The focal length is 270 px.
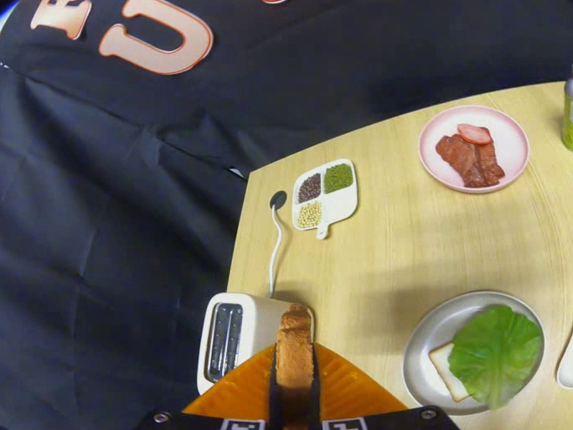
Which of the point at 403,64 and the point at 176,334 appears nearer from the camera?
the point at 403,64

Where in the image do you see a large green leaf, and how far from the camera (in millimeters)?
[496,352], 219 millimeters

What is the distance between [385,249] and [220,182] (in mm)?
767

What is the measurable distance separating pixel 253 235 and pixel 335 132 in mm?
422

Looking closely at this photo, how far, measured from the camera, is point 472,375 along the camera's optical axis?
221 millimetres

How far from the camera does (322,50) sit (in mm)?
491

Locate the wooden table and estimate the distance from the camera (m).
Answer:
[405, 250], 0.412 m

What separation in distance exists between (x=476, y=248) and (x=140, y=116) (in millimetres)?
1004

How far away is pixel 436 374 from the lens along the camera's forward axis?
0.888 ft

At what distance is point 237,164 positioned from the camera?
103.8cm

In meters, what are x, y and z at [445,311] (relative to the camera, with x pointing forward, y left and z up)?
(0.304, -0.214, -0.145)

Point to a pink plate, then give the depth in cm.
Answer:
[510, 142], 33.3 cm

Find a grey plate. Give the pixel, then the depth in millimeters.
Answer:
(426, 334), 307 millimeters

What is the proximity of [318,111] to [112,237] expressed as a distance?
0.77 meters

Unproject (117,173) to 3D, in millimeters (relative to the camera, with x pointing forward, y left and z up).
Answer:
(820, 586, 175)

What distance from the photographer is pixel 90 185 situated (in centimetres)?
74.8

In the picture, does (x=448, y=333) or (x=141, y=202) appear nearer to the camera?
(x=448, y=333)

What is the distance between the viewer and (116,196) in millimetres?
813

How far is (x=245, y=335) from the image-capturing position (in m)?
0.33

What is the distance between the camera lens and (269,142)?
2.981 ft

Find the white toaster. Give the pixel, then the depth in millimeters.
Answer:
(234, 339), 346 millimeters

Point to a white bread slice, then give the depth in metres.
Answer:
(443,368), 0.264 metres

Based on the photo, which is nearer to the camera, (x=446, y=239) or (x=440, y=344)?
(x=440, y=344)
